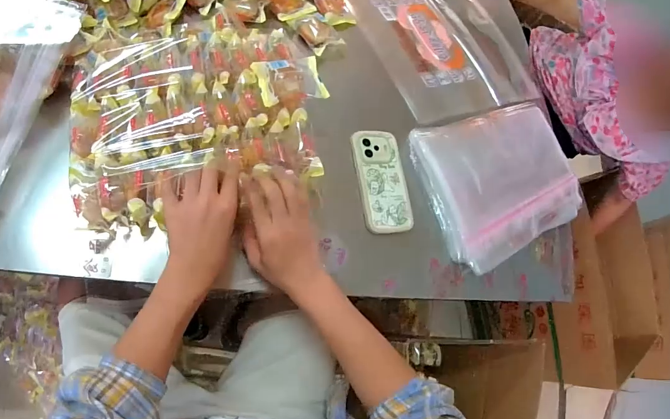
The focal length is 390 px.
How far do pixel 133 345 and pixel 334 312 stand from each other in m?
0.23

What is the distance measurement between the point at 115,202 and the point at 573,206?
0.89m

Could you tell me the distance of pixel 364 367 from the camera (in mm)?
433

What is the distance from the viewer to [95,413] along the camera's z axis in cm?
27.7

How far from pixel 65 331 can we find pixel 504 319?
121.8 cm

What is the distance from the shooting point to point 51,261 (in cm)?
41.7

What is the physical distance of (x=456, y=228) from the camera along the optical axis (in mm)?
613

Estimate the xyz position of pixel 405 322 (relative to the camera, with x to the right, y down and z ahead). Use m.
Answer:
(0.245, 0.368, 1.243)

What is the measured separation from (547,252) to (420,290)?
352mm

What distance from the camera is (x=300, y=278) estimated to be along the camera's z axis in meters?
0.44

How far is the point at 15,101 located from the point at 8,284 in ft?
2.67

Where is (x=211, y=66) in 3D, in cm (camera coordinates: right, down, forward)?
(-17.2, -21.4, 51.7)

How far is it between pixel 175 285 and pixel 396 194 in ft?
1.24

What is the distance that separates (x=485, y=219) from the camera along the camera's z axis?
626 mm

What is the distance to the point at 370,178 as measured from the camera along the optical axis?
0.61 m

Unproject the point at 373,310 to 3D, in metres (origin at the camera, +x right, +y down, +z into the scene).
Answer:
(0.124, 0.305, 1.157)

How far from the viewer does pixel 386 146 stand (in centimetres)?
63.9

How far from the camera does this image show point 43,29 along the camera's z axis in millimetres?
401
